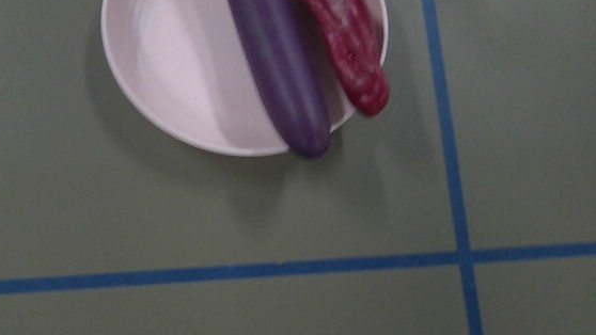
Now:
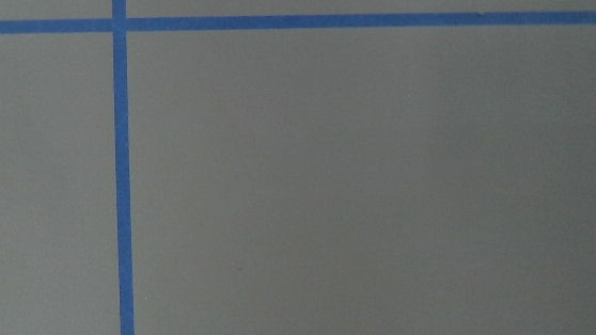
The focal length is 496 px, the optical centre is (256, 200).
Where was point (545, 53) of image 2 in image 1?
[350, 303]
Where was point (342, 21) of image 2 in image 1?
[129, 279]
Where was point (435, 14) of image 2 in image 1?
[230, 266]
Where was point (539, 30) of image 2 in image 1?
[343, 278]
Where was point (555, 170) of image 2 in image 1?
out of view
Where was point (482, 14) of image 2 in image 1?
[280, 264]
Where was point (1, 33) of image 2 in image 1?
out of view
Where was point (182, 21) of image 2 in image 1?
out of view
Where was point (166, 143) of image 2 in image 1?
out of view
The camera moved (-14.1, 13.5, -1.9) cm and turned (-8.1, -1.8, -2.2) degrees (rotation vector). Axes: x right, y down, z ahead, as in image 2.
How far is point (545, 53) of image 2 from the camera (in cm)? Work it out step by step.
Same point in image 1: (350, 303)
Lens distortion: small
With the camera's turn undone = (350, 303) rotated by (8.1, 1.8, 2.2) degrees = (362, 236)
Parallax in x = 362 - 545 = -183 px
Pixels from centre = 362 - 256 = 106 px
Depth = (focal length × move right - pixels from centre × move ahead) / parallax = (496 × (-14.1) - 106 × (-1.9)) / (-183) = (-6993.6 - (-201.4)) / (-183) = -6792.2 / (-183) = 37.1 cm
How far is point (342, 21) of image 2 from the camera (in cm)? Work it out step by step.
Same point in image 1: (129, 279)
Lens distortion: small
With the camera's turn undone = (129, 279) rotated by (8.1, 1.8, 2.2) degrees = (145, 203)
Parallax in x = 145 - 342 = -197 px
Pixels from centre = 145 - 256 = -111 px
Depth = (focal length × move right - pixels from centre × move ahead) / parallax = (496 × (-14.1) - (-111) × (-1.9)) / (-197) = (-6993.6 - 210.9) / (-197) = -7204.5 / (-197) = 36.6 cm
